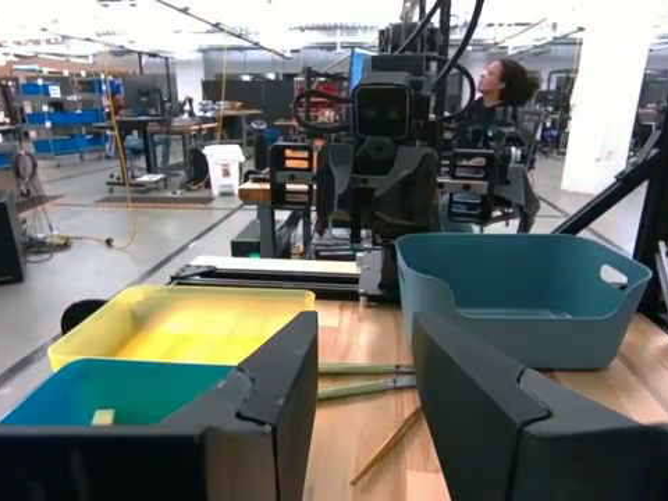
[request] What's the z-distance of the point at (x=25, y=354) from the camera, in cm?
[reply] 219.3 centimetres.
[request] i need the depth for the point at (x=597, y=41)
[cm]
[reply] 416.8 centimetres.
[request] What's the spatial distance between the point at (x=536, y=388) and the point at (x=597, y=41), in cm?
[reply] 514.4 centimetres.
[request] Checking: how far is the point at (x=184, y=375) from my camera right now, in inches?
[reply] 16.5 inches.
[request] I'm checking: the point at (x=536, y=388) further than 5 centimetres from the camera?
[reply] Yes.
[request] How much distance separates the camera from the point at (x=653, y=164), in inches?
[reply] 24.2 inches.
